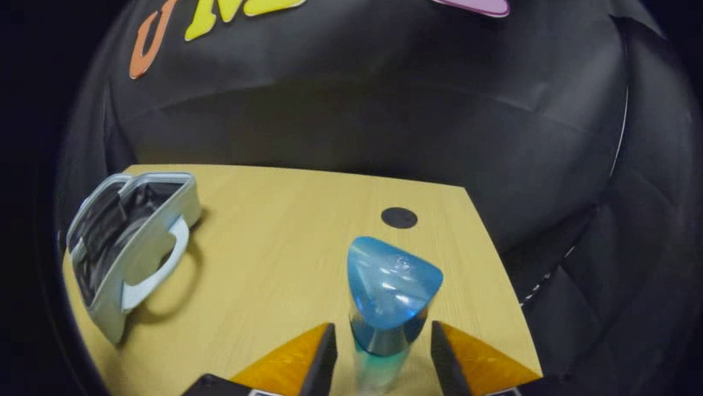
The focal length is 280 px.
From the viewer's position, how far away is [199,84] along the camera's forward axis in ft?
1.919

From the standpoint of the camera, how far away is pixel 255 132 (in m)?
0.639

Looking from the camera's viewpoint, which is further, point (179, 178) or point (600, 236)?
point (600, 236)

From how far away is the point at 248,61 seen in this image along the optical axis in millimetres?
544

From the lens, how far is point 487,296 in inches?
11.35

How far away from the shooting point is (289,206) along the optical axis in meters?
0.470

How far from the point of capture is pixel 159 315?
245 millimetres

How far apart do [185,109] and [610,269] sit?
1203mm

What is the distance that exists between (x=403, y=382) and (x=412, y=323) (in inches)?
6.30

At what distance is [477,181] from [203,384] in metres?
0.673

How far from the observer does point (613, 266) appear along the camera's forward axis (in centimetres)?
47.5

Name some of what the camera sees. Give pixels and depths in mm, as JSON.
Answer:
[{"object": "upright teal bottle", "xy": [383, 315], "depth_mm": 94}]

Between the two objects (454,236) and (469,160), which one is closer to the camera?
(454,236)

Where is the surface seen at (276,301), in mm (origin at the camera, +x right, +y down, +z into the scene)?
(-84, 123, 282)

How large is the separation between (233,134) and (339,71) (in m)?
0.307

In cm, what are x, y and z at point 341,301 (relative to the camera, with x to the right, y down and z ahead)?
(-1.2, 12.4, 28.4)

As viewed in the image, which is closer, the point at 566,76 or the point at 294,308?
the point at 294,308

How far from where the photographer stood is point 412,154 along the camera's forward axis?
0.614m
